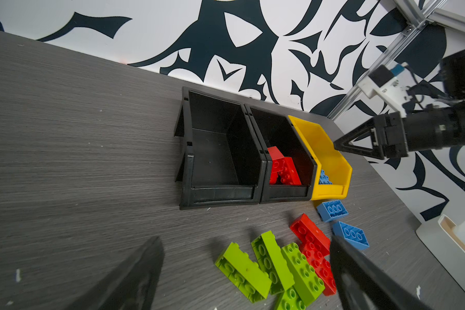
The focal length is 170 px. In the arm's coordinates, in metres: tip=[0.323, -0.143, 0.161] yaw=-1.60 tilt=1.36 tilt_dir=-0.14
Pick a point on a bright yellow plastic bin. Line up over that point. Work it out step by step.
Bright yellow plastic bin: pixel (330, 159)
Spot straight below the gripper: (180, 307)
Error right in the image ≈ 0.280 m
Error up in the image ≈ 0.267 m
Image right, in the arm's axes = (cos(yaw), sin(yaw)) = (cos(-1.60), sin(-1.60)) = (-0.029, -1.000)
Image up, in the arm's axes = (-sin(yaw), cos(yaw)) = (1.000, -0.029)
Move = error right × image right + error up × image up = 0.280 × (-0.029, -1.000) + 0.267 × (1.000, -0.029) = (0.259, -0.288) m
Target = tip + move = (0.323, -0.143) + (0.259, -0.288) = (0.582, -0.431) m
Length of the move = √(0.259² + (-0.288)²) = 0.387 m
Lined up to begin with (within 0.02 m)? 0.387 ≥ 0.02, so no
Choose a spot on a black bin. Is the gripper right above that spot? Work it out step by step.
Black bin: pixel (221, 172)
Spot straight below the gripper: (180, 307)
Error right in the image ≈ 0.027 m
Error up in the image ≈ 0.180 m
Image right, in the arm's axes = (cos(yaw), sin(yaw)) = (cos(-1.60), sin(-1.60)) = (-0.029, -1.000)
Image up, in the arm's axes = (-sin(yaw), cos(yaw)) = (1.000, -0.029)
Move = error right × image right + error up × image up = 0.027 × (-0.029, -1.000) + 0.180 × (1.000, -0.029) = (0.179, -0.032) m
Target = tip + move = (0.323, -0.143) + (0.179, -0.032) = (0.502, -0.175) m
Length of the move = √(0.179² + (-0.032)²) = 0.182 m
Lined up (within 0.02 m)? 0.182 ≥ 0.02, so no
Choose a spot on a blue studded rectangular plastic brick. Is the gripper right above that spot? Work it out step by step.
Blue studded rectangular plastic brick: pixel (331, 210)
Spot straight below the gripper: (180, 307)
Error right in the image ≈ 0.258 m
Error up in the image ≈ 0.152 m
Image right, in the arm's axes = (cos(yaw), sin(yaw)) = (cos(-1.60), sin(-1.60)) = (-0.029, -1.000)
Image up, in the arm's axes = (-sin(yaw), cos(yaw)) = (1.000, -0.029)
Move = error right × image right + error up × image up = 0.258 × (-0.029, -1.000) + 0.152 × (1.000, -0.029) = (0.145, -0.262) m
Target = tip + move = (0.323, -0.143) + (0.145, -0.262) = (0.468, -0.405) m
Length of the move = √(0.145² + (-0.262)²) = 0.299 m
Lined up (within 0.02 m)? 0.299 ≥ 0.02, so no
